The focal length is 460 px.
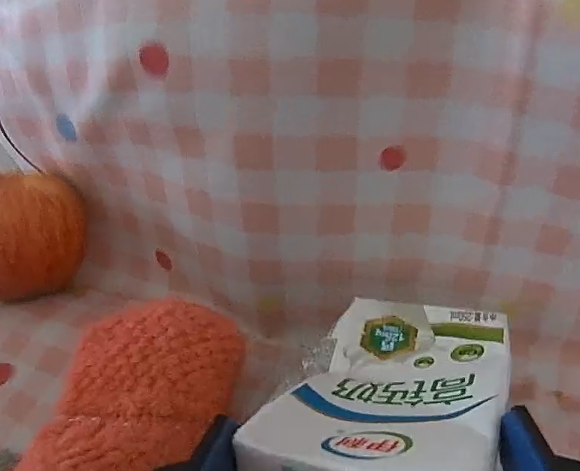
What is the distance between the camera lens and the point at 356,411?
0.115 metres

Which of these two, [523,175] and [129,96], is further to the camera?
[129,96]

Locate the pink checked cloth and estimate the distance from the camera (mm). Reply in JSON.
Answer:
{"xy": [444, 138], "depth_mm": 156}

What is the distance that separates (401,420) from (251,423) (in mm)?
38

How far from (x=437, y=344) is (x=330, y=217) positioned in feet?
0.214

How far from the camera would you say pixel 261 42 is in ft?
0.489

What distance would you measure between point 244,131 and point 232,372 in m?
0.089

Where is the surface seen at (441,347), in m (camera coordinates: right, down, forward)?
(0.052, 0.038, 0.150)

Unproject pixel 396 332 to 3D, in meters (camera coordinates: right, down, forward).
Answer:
(0.039, 0.035, 0.164)

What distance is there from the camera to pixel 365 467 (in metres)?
0.088

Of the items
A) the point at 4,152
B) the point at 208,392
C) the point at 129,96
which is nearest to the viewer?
the point at 208,392

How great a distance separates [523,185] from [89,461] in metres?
0.175

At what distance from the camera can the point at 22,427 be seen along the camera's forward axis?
162mm

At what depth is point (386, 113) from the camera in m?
0.155

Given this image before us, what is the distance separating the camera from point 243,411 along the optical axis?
0.174m

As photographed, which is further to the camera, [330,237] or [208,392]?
[330,237]

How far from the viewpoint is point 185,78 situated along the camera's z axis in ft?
0.543

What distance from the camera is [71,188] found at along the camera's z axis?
0.780 ft
